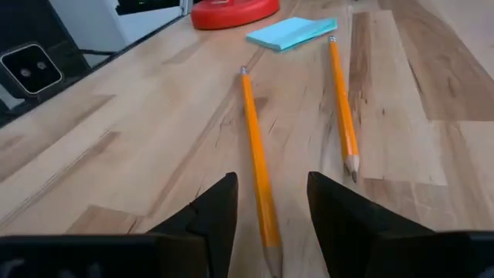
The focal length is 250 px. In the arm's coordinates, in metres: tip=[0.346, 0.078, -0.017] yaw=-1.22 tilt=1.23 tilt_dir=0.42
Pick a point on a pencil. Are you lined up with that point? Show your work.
Pencil: at (266, 212)
Going straight down, the gripper lands at: (283, 217)
Offset right in the image ≈ -0.009 m
Offset up in the image ≈ 0.002 m
Image right, in the arm's axes = (cos(yaw), sin(yaw)) = (cos(-1.22), sin(-1.22)) = (0.344, -0.939)
Image up, in the arm's axes = (-sin(yaw), cos(yaw)) = (0.939, 0.344)
Move = offset right × image right + offset up × image up = -0.009 × (0.344, -0.939) + 0.002 × (0.939, 0.344) = (-0.001, 0.009) m
Goal = tip + move = (0.346, 0.078) + (-0.001, 0.009) = (0.345, 0.087) m
Distance to move = √((-0.001)² + 0.009²) = 0.009 m
Lined up (within 0.02 m)? 0.009 < 0.02, so yes
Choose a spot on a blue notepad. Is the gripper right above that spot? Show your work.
Blue notepad: at (294, 31)
Going straight down, the gripper lands at: (283, 217)
Offset right in the image ≈ 0.039 m
Offset up in the image ≈ 0.254 m
Image right, in the arm's axes = (cos(yaw), sin(yaw)) = (cos(-1.22), sin(-1.22)) = (0.344, -0.939)
Image up, in the arm's axes = (-sin(yaw), cos(yaw)) = (0.939, 0.344)
Move = offset right × image right + offset up × image up = 0.039 × (0.344, -0.939) + 0.254 × (0.939, 0.344) = (0.252, 0.051) m
Goal = tip + move = (0.346, 0.078) + (0.252, 0.051) = (0.598, 0.129) m
Distance to move = √(0.252² + 0.051²) = 0.257 m
Lined up (within 0.02 m)? 0.257 ≥ 0.02, so no
